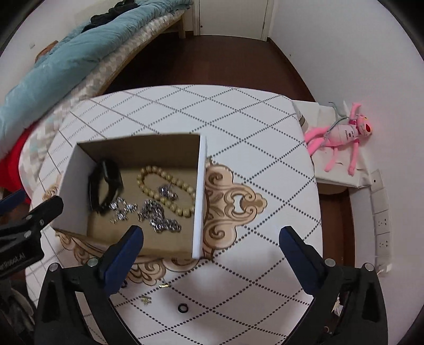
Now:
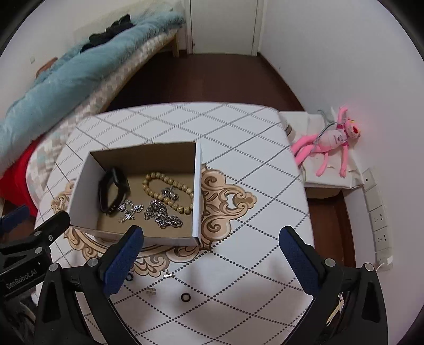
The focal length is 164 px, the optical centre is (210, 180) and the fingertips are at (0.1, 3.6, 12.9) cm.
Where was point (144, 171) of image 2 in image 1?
[140, 164]
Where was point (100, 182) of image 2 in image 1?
[89, 176]
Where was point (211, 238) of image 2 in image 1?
[214, 246]
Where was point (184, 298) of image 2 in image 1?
[181, 308]
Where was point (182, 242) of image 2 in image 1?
[181, 250]
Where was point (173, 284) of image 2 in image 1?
[169, 294]
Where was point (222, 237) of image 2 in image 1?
[226, 245]
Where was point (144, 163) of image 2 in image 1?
[140, 155]
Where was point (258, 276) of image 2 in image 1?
[262, 288]
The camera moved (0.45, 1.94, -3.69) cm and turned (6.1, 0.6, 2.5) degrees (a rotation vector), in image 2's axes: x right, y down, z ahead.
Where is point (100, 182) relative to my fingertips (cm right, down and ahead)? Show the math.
Same point in image 1: (89, 176)
Lens distortion: noticeable, but triangulation still works here
With the camera's turn undone = (89, 176) rotated by (-6.1, -0.6, -2.5) degrees = (86, 199)
Shift in y = 199 − 182 = 17 px
Pixels from centre = 199 − 180 = 19 px
Depth = (focal length × move down − pixels from centre × move ahead) ÷ shift = (164 × 1.94 − 19 × (-3.69)) ÷ 17 = (318.16 − (-70.11)) ÷ 17 = 388.27 ÷ 17 = 22.8 cm
Right of the camera ≈ -18.4 cm
Down from the camera ≈ 0.4 cm
From the fingertips = (right, down, depth) − fingertips = (-18.4, 0.4, 22.8) − (0.1, 3.6, 12.9) = (-18.5, -3.2, 9.9) cm
If I closed now, would that point be between the fingertips? no
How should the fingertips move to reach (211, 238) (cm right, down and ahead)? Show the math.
Same point in image 1: (214, 246)
Lens distortion: small
With the camera's turn undone = (214, 246) rotated by (-6.1, -0.6, -2.5) degrees = (216, 267)
Shift in y = 267 − 238 = 29 px
Pixels from centre = 267 − 180 = 87 px
Depth = (focal length × move down − pixels from centre × move ahead) ÷ shift = (164 × 1.94 − 87 × (-3.69)) ÷ 29 = (318.16 − (-321.03)) ÷ 29 = 639.19 ÷ 29 = 22.0 cm
Right of the camera ≈ 0.2 cm
Down from the camera ≈ 8.1 cm
From the fingertips = (right, down, depth) − fingertips = (0.2, 8.1, 22.0) − (0.1, 3.6, 12.9) = (0.1, 4.5, 9.1) cm
If I closed now, would that point be between the fingertips? no
